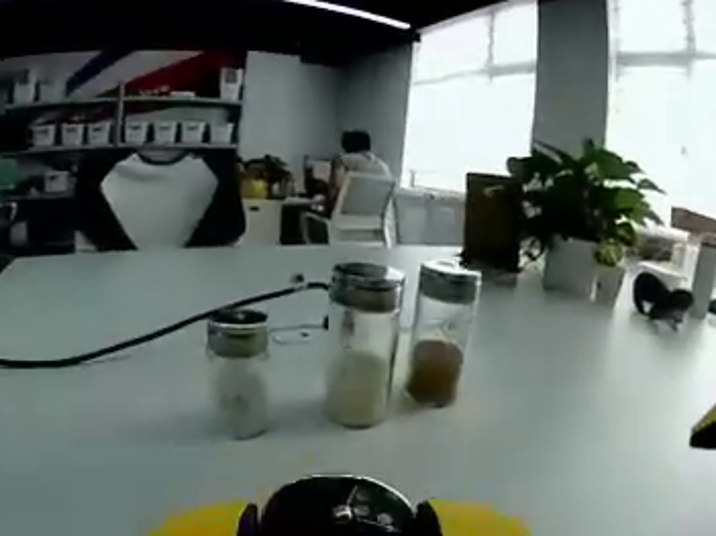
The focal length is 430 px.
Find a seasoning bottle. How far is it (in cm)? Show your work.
Position in the image: (447, 288)
Edge pixels: (414, 329), (469, 336)
Span in the image = √((469 - 414)² + (336 - 329)²) = 55 px
True span ≈ 4.9 cm
Depth = focal length × true span / span in the image = 430 × 4.9 / 55 = 38.3 cm
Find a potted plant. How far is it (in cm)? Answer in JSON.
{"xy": [584, 198], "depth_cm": 81.4}
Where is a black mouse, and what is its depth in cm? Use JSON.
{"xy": [666, 304], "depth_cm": 73.8}
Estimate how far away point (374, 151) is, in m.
4.713
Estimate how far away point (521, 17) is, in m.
2.605
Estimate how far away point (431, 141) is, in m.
3.865
